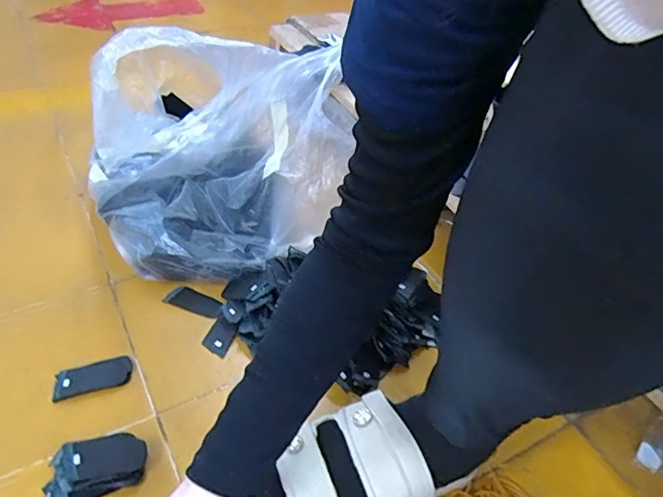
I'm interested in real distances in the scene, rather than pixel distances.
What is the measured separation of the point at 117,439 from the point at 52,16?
1.183 meters

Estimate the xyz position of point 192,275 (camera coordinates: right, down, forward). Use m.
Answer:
(-0.176, 0.033, 0.616)

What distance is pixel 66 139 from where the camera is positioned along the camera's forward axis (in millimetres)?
876

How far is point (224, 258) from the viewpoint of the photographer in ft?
2.007

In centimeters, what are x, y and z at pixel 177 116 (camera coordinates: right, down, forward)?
(-27.2, -23.3, 85.2)

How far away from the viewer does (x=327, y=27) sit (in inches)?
39.27

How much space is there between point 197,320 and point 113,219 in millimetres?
176

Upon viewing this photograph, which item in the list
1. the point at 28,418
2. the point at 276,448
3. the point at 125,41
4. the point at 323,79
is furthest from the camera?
the point at 323,79

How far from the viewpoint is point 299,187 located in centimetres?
61.3

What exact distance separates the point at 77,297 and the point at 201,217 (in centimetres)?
18.1

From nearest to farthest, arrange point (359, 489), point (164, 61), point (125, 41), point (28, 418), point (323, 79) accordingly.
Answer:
1. point (359, 489)
2. point (28, 418)
3. point (125, 41)
4. point (323, 79)
5. point (164, 61)

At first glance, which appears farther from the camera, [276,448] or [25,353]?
[25,353]

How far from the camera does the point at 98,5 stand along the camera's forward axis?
55.02 inches

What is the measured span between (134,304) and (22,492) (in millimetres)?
225

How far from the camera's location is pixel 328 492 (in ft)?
1.365

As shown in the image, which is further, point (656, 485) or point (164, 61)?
point (164, 61)

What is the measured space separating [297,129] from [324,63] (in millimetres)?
89

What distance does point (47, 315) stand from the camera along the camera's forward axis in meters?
0.564

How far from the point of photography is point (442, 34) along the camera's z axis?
24.5 cm

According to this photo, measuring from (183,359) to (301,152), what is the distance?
28.2cm

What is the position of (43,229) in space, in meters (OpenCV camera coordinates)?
(-0.407, -0.027, 0.677)

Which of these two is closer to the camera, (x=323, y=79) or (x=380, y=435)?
(x=380, y=435)

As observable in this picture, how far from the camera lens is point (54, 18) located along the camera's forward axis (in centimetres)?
121.6
